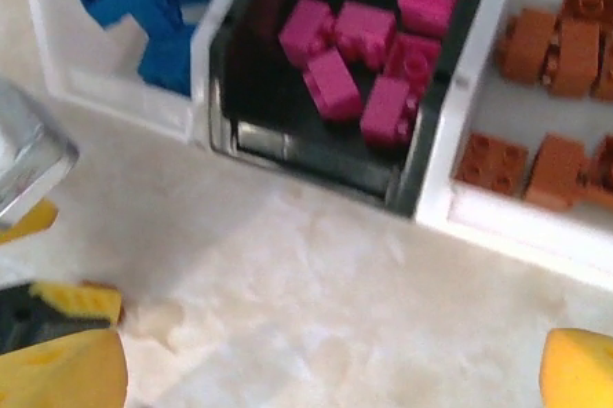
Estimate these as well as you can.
Does the right half of the photo contain less or more of the white tray seen at (97, 77) than the left half? Answer: less
Would taping a card over the right half of the image leave the white tray seen at (97, 77) mostly uncovered? Answer: yes
